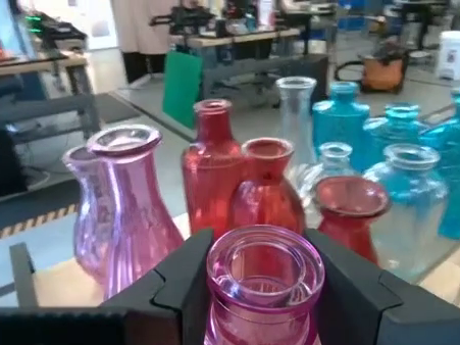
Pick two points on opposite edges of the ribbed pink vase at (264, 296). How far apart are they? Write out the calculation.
True span ~ 2.6 cm
Endpoints: (212, 296), (318, 296)
Span in the image = 318 - 212 = 106 px
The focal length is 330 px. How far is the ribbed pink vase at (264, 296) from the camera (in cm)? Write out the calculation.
Depth = focal length * true span / span in the image = 330 * 2.6 / 106 = 8.1 cm
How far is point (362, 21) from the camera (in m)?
5.392
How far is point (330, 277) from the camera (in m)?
0.081
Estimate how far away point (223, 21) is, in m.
3.409
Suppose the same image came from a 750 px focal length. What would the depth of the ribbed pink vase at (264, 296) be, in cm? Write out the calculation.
Depth = focal length * true span / span in the image = 750 * 2.6 / 106 = 18.4 cm
